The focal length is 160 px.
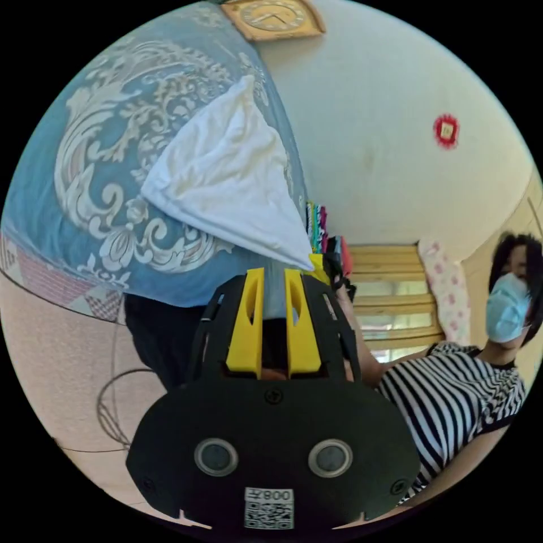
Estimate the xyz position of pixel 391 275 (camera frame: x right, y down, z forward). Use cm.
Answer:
(130.8, -0.2, 147.0)

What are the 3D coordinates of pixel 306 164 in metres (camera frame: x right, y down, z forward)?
(0.224, -0.739, 0.890)

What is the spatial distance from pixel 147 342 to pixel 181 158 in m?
0.31

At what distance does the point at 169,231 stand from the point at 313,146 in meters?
1.04

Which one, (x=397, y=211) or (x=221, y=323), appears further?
(x=397, y=211)

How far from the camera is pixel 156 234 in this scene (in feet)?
0.36

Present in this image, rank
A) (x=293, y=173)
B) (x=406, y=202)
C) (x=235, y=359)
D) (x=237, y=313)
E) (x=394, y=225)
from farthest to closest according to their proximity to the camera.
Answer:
(x=394, y=225) > (x=406, y=202) > (x=293, y=173) > (x=237, y=313) > (x=235, y=359)

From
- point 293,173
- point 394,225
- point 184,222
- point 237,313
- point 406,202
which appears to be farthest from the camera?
point 394,225

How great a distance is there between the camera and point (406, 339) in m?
1.23

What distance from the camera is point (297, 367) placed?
6.1 centimetres

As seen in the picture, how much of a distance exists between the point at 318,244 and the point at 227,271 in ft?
2.78

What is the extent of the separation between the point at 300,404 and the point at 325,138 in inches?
43.79

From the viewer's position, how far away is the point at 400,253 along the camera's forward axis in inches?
59.25

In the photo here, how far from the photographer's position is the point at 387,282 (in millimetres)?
1490

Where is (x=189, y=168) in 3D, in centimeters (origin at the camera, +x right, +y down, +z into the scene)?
(-8.5, -10.8, 12.6)

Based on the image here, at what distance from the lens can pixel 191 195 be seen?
0.424 feet

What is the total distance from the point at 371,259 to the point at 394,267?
0.30 metres

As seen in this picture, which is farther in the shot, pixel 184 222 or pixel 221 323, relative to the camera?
pixel 184 222

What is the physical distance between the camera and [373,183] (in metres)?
0.93

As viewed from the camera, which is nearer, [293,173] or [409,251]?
[293,173]

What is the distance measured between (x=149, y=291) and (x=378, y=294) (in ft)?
6.22

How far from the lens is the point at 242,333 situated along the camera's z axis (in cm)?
7.5

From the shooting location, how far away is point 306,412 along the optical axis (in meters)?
0.04
